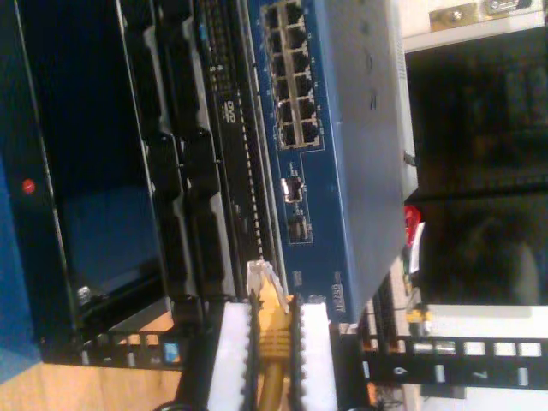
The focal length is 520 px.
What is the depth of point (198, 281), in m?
0.351
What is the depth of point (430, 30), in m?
2.401
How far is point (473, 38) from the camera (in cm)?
235.1
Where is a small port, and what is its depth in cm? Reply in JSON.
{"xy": [292, 184], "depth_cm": 33.1}
